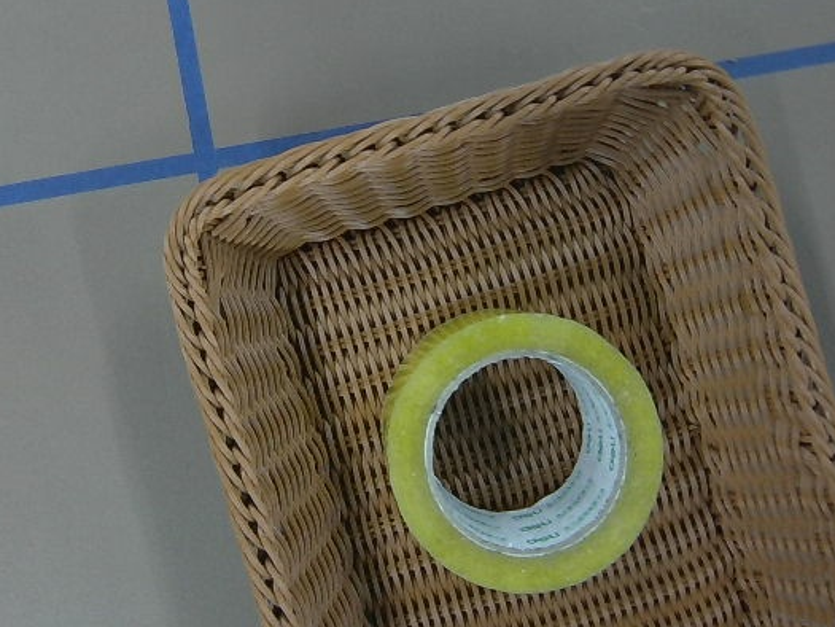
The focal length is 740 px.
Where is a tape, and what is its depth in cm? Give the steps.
Position in the image: (409, 455)
Opposite edges: (524, 312), (524, 592)
Span in pixels = 592 - 312 = 280 px
Actual span ≈ 11.5 cm
Distance from the camera = focal length · actual span / span in pixels = 740 · 11.5 / 280 = 30.4 cm
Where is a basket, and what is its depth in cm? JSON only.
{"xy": [337, 175], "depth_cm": 30.1}
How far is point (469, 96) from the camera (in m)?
0.373
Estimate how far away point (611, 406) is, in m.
0.300
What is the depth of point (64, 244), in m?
0.363
